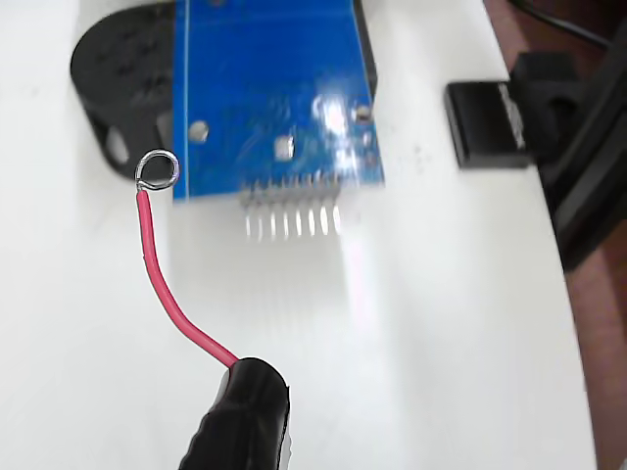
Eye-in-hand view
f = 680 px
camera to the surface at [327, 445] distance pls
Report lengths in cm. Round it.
31cm
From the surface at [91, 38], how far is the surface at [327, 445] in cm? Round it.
25cm
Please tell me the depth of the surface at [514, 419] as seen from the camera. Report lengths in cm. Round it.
31cm
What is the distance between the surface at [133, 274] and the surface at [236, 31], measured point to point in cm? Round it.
13cm
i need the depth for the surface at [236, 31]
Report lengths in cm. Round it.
31cm
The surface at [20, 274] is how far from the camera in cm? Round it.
32cm
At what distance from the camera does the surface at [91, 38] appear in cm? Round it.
35cm
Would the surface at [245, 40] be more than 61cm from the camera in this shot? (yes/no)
No
